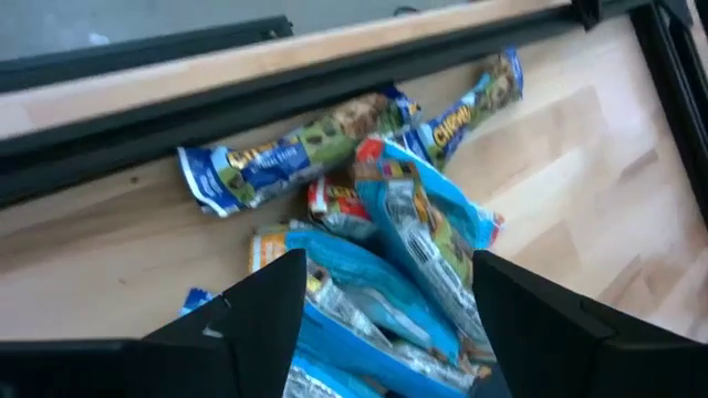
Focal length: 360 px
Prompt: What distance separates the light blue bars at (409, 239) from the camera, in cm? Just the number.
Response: 15.8

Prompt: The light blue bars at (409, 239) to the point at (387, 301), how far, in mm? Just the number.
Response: 39

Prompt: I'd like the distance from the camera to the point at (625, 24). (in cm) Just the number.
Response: 37.0

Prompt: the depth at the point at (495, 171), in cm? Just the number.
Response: 25.7

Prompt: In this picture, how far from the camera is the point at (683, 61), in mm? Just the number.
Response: 402

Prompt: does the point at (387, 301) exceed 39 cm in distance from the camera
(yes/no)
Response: No

